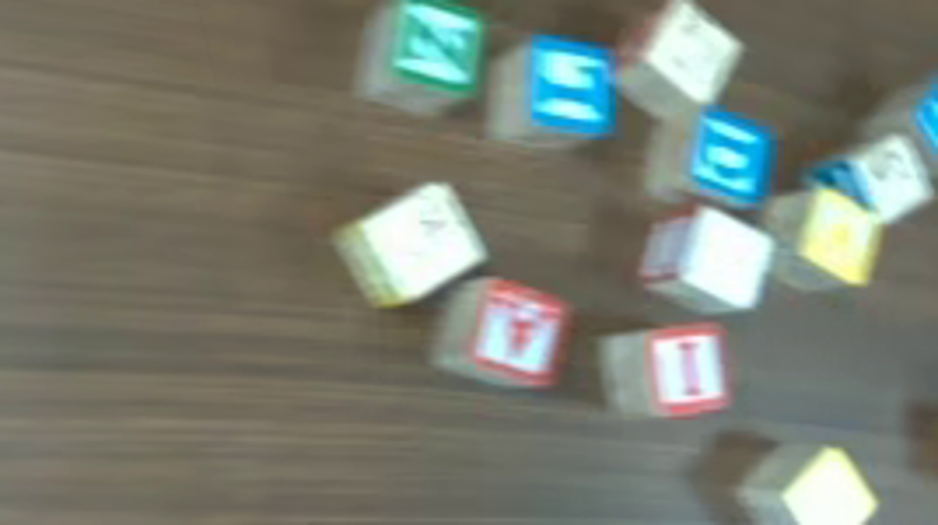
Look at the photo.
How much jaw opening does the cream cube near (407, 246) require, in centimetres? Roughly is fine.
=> ~3 centimetres
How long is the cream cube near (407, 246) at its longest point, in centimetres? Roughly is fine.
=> ~4 centimetres
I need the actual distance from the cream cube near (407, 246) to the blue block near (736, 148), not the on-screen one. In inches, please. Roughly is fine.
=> ~5 inches
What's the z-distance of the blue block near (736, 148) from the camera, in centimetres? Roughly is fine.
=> ~41 centimetres
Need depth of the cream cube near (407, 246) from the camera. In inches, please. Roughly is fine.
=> ~14 inches
